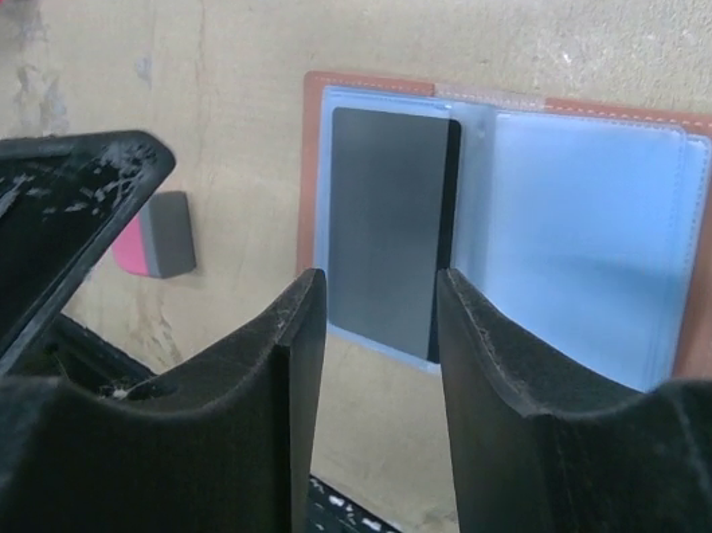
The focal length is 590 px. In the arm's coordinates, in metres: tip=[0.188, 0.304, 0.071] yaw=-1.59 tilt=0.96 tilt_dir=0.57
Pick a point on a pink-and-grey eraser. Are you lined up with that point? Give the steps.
Pink-and-grey eraser: pixel (152, 250)
Spot straight below the gripper: (480, 249)
Gap right in the image ≈ -0.177 m
Gap up in the image ≈ -0.019 m
Image right, in the arm's axes = (cos(yaw), sin(yaw)) = (cos(-1.59), sin(-1.59)) = (-0.019, -1.000)
Image up, in the arm's axes = (-sin(yaw), cos(yaw)) = (1.000, -0.019)
Move = gap right × image right + gap up × image up = -0.177 × (-0.019, -1.000) + (-0.019) × (1.000, -0.019) = (-0.016, 0.177) m
New position = tip + move = (0.188, 0.304) + (-0.016, 0.177) = (0.172, 0.481) m
Distance to move = √((-0.016)² + 0.177²) = 0.178 m
Lined up (within 0.02 m)? 0.178 ≥ 0.02, so no
